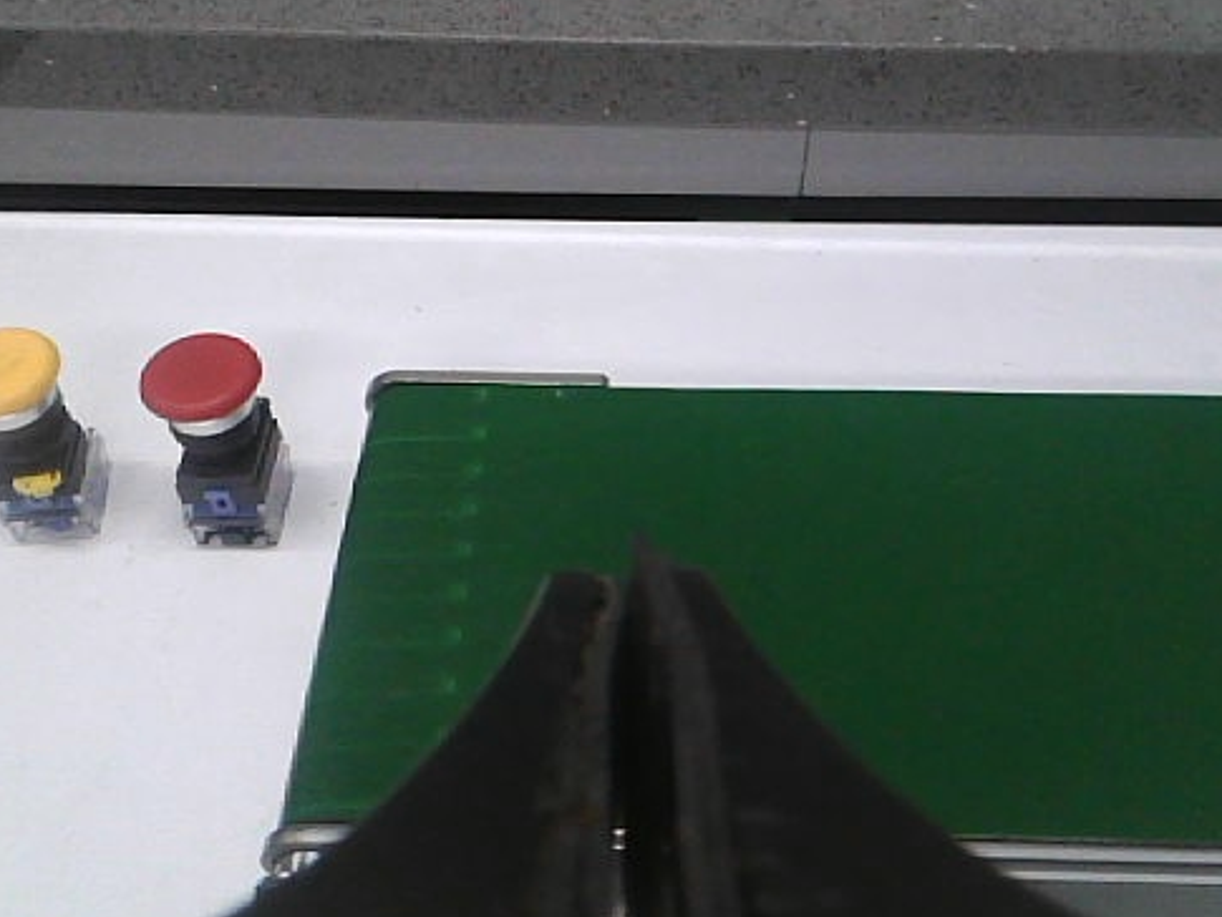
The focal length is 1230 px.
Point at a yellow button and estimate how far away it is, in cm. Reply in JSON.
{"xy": [1, 371], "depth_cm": 40.4}
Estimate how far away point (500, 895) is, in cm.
6.3
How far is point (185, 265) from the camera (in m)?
0.550
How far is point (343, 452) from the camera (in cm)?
47.8
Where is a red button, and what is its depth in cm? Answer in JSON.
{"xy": [197, 379], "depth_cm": 40.2}
